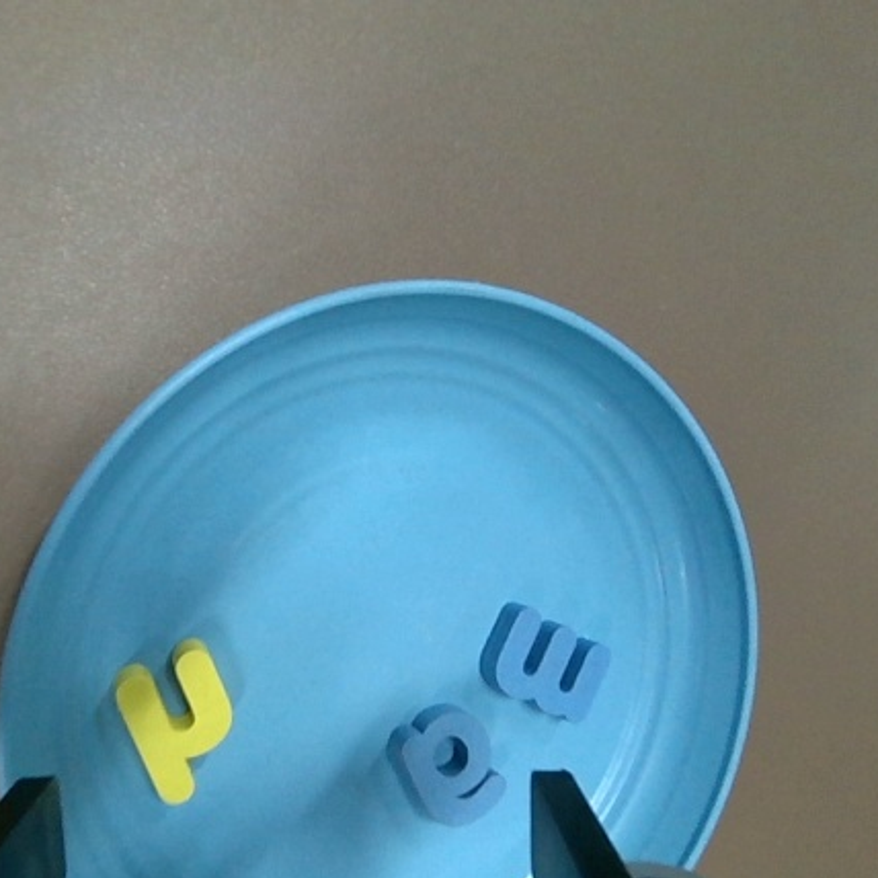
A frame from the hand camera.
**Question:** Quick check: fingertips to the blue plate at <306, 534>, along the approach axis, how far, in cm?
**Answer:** 3.9 centimetres

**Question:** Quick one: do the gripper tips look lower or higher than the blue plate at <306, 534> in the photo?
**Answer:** Lower

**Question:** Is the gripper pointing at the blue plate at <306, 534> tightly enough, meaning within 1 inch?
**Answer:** No

